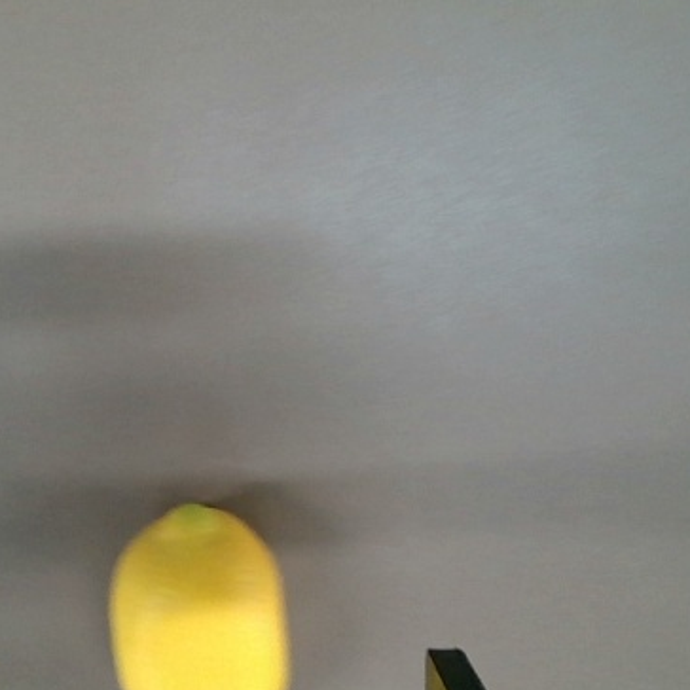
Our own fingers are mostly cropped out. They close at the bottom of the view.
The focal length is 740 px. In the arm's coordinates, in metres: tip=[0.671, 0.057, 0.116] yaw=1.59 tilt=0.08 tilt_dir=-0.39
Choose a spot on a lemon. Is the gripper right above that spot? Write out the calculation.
Lemon: pixel (199, 632)
Spot straight below the gripper: (234, 510)
Gap right in the image ~ -0.010 m
Gap up in the image ~ -0.028 m
Image right, in the arm's axes = (cos(yaw), sin(yaw)) = (cos(1.59), sin(1.59)) = (-0.019, 1.000)
Image up, in the arm's axes = (-sin(yaw), cos(yaw)) = (-1.000, -0.019)
Move = gap right * image right + gap up * image up = -0.010 * (-0.019, 1.000) + (-0.028) * (-1.000, -0.019) = (0.028, -0.009) m
Target = tip + move = (0.671, 0.057) + (0.028, -0.009) = (0.699, 0.048) m
Length of the move = sqrt(0.028**2 + (-0.009)**2) = 0.029 m
Lined up (within 0.02 m)? 0.029 >= 0.02, so no
